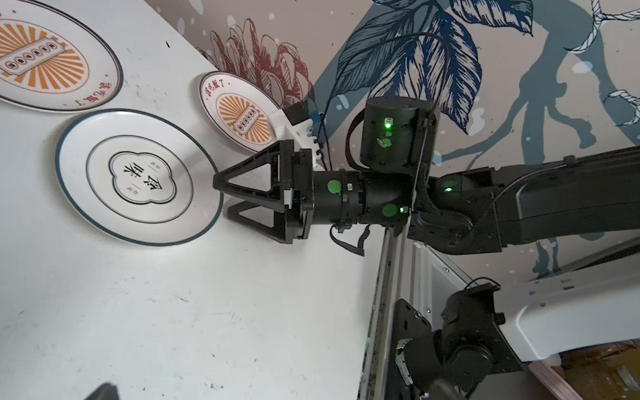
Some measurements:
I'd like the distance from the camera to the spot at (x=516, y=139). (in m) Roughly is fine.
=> 0.58
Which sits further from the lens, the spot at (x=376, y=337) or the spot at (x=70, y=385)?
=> spot at (x=376, y=337)
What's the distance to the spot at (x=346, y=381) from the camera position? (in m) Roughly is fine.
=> 0.38
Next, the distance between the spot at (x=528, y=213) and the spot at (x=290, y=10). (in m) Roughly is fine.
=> 0.47
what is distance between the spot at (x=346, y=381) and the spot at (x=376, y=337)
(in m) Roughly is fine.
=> 0.09
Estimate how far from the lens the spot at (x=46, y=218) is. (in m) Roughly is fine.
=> 0.26
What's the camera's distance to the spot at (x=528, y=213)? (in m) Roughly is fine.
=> 0.30
